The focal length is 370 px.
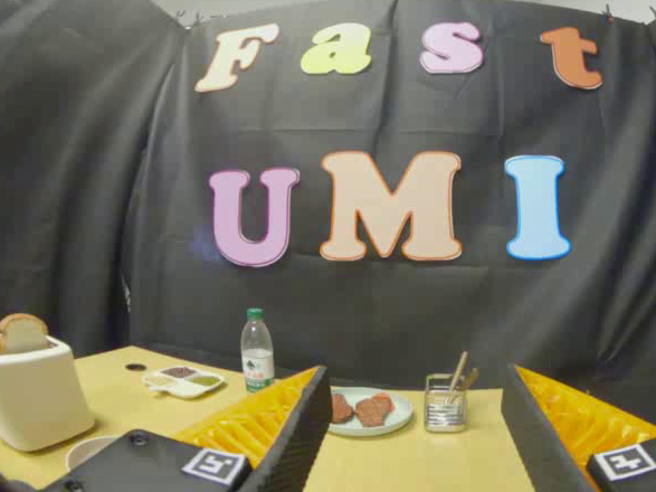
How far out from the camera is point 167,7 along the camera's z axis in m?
1.119

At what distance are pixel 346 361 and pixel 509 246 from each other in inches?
22.45

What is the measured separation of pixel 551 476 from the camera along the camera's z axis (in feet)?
0.226

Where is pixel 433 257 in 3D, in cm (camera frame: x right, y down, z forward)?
(27.1, 3.6, 92.4)

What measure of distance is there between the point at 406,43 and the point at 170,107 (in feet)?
2.887

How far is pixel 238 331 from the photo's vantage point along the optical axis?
1.059m

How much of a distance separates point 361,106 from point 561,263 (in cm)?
76.9

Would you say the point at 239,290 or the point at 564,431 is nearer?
the point at 564,431

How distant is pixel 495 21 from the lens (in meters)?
0.922

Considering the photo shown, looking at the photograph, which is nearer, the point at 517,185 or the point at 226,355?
the point at 517,185

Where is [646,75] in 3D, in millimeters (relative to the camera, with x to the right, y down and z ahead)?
(1019, -674, 746)

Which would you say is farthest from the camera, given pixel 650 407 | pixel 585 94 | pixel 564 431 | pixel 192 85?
pixel 192 85

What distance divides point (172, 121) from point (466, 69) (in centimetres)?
102.6

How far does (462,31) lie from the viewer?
37.28 inches

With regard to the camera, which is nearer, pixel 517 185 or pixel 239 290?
pixel 517 185

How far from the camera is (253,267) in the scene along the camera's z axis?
106.2 centimetres

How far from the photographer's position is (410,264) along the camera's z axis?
94.1cm

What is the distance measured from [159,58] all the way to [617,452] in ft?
5.383

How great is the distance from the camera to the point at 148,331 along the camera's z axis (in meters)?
1.090

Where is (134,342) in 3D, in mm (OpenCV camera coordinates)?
(-677, 366, 1077)

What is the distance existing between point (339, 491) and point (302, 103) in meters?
1.113

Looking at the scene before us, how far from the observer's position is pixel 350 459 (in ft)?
1.634

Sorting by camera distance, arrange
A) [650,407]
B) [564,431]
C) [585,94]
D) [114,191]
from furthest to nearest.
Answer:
[114,191]
[585,94]
[650,407]
[564,431]
